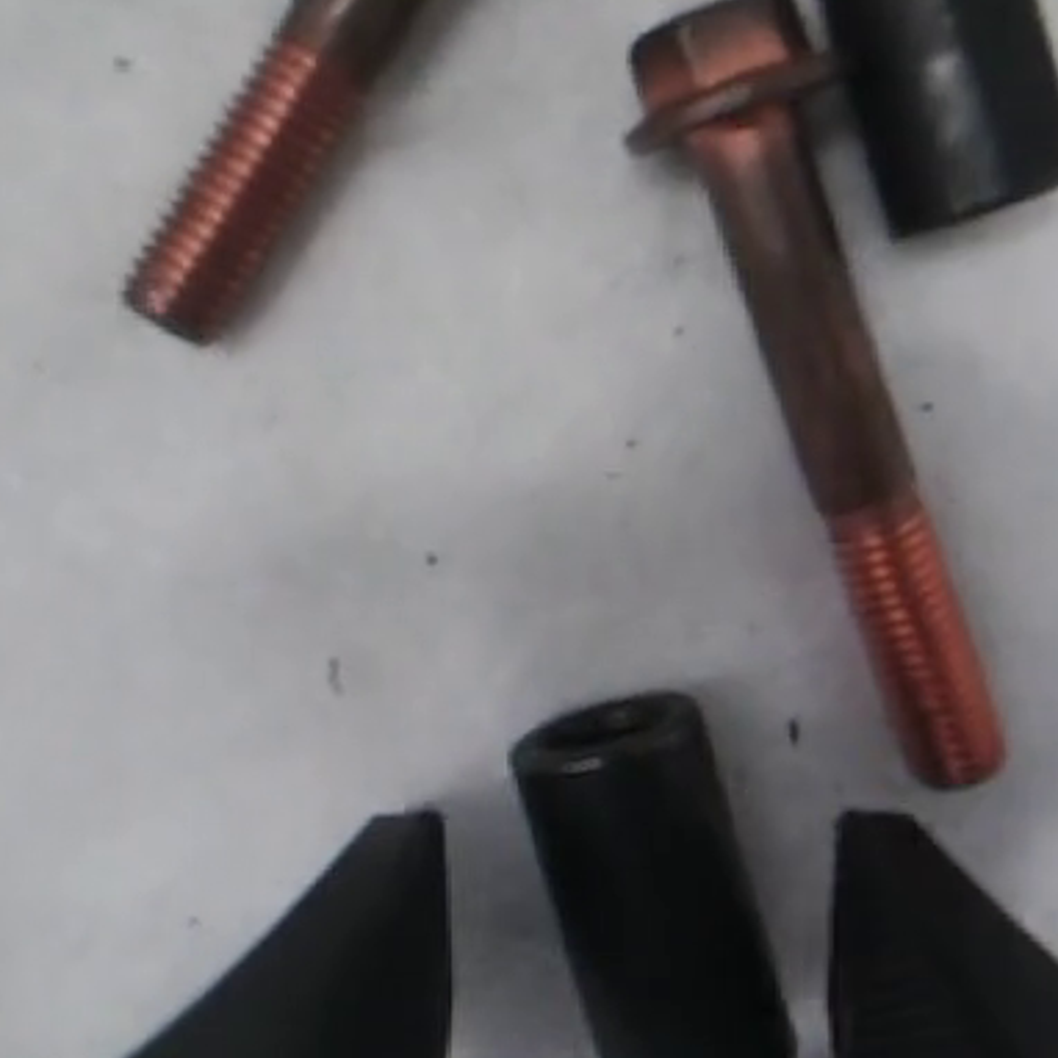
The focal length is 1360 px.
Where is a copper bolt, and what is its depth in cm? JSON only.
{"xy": [821, 383], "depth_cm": 11.7}
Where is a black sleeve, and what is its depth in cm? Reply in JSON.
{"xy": [655, 907], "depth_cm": 11.3}
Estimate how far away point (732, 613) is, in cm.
12.8
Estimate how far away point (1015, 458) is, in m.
0.131
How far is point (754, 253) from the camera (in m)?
0.116
